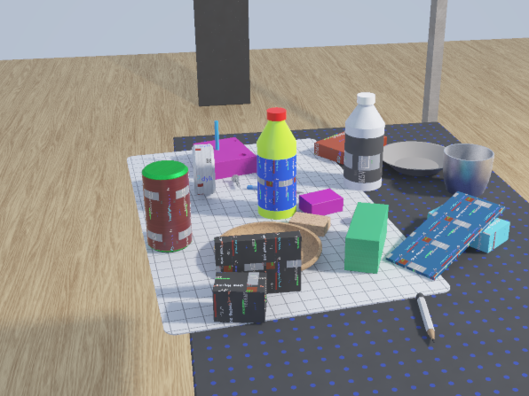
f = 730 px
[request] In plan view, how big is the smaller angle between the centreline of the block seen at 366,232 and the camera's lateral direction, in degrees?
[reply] roughly 75 degrees
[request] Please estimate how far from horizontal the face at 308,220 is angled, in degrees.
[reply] roughly 2 degrees
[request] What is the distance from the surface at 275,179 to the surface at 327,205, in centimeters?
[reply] roughly 9.8 cm
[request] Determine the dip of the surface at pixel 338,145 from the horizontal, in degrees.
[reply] roughly 2 degrees
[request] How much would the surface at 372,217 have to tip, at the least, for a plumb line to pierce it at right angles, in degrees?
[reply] roughly 0 degrees
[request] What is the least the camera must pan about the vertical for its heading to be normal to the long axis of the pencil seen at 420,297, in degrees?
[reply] roughly 88 degrees
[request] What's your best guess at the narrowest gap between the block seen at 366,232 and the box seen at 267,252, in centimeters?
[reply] roughly 7.4 cm
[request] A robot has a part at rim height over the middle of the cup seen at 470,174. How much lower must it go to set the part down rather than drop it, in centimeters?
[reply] roughly 6.2 cm
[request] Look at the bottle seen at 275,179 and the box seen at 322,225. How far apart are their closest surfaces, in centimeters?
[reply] roughly 1.8 cm
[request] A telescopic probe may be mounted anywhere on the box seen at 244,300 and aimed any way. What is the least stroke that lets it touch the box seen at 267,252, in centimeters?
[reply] roughly 0.9 cm
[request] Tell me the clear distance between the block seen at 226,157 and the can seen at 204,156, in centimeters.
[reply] roughly 1.0 cm
